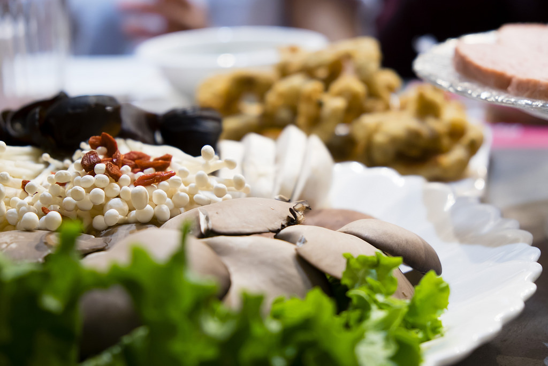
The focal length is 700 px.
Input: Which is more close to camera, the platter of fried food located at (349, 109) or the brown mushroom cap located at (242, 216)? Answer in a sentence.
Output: Of the platter of fried food located at (349, 109) and the brown mushroom cap located at (242, 216), the shallower in depth is the brown mushroom cap.
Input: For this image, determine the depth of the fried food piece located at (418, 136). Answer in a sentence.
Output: From the viewpoint of this photo, the fried food piece located at (418, 136) is 41 cm away.
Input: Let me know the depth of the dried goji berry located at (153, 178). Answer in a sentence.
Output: In this image, the depth of the dried goji berry located at (153, 178) is roughly 30 cm.
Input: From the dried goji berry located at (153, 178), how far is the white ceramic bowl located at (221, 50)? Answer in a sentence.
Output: The segment joining the dried goji berry located at (153, 178) and the white ceramic bowl located at (221, 50) has a length of 33 cm.
